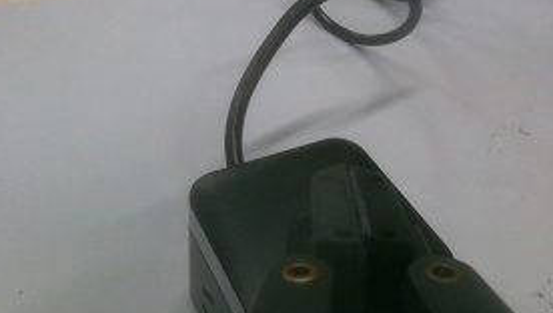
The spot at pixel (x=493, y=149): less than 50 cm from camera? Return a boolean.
True
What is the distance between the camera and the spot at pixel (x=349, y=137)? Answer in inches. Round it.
It's 9 in away.
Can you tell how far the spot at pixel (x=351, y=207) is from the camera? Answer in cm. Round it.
I'd estimate 9 cm.
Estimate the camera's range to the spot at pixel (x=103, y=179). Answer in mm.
Approximately 189 mm.
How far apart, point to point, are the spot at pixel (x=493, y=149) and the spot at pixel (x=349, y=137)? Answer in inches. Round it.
They're about 3 in apart.
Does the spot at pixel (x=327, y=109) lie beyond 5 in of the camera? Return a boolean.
True
